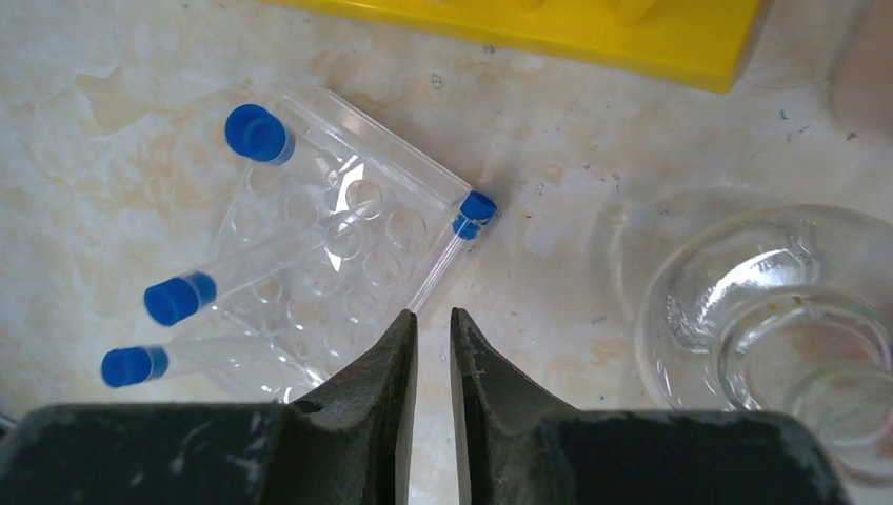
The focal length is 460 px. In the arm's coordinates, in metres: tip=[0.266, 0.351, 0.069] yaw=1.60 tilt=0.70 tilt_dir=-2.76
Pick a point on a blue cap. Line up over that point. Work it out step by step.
Blue cap: pixel (135, 365)
Going straight down, the gripper lands at: (469, 278)
Gap right in the image ≈ -0.093 m
Gap up in the image ≈ -0.015 m
Image right, in the arm's axes = (cos(yaw), sin(yaw)) = (cos(1.60), sin(1.60)) = (-0.029, 1.000)
Image up, in the arm's axes = (-sin(yaw), cos(yaw)) = (-1.000, -0.029)
Move = gap right × image right + gap up × image up = -0.093 × (-0.029, 1.000) + (-0.015) × (-1.000, -0.029) = (0.018, -0.093) m
New position = tip + move = (0.266, 0.351) + (0.018, -0.093) = (0.284, 0.258) m
Length of the move = √(0.018² + (-0.093)²) = 0.095 m
Lined up before the move (within 0.02 m)? 0.095 ≥ 0.02, so no
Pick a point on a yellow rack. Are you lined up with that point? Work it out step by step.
Yellow rack: pixel (671, 39)
Going straight down, the gripper lands at: (469, 278)
Gap right in the image ≈ 0.069 m
Gap up in the image ≈ 0.088 m
Image right, in the arm's axes = (cos(yaw), sin(yaw)) = (cos(1.60), sin(1.60)) = (-0.029, 1.000)
Image up, in the arm's axes = (-sin(yaw), cos(yaw)) = (-1.000, -0.029)
Move = gap right × image right + gap up × image up = 0.069 × (-0.029, 1.000) + 0.088 × (-1.000, -0.029) = (-0.090, 0.066) m
New position = tip + move = (0.266, 0.351) + (-0.090, 0.066) = (0.176, 0.417) m
Length of the move = √((-0.090)² + 0.066²) = 0.112 m
Lined up (within 0.02 m)? 0.112 ≥ 0.02, so no
